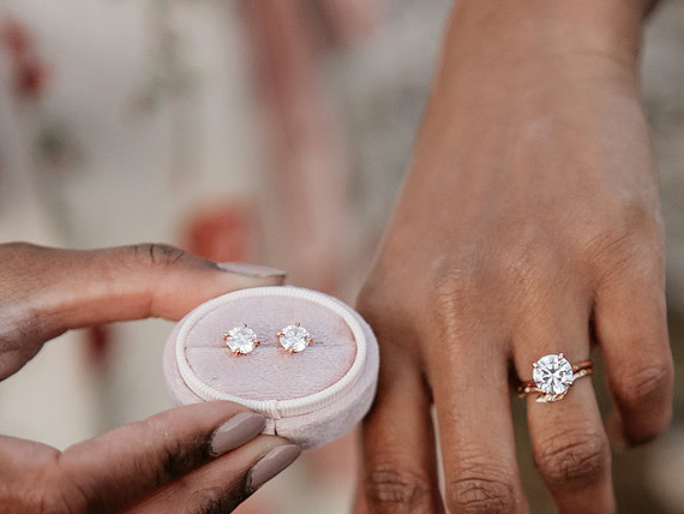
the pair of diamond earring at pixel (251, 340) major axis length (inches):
0.8
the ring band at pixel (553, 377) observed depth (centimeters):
30.1
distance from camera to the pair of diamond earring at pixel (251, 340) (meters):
0.299
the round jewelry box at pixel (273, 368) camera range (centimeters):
29.6
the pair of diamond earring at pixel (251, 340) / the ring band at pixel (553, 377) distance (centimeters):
7.5
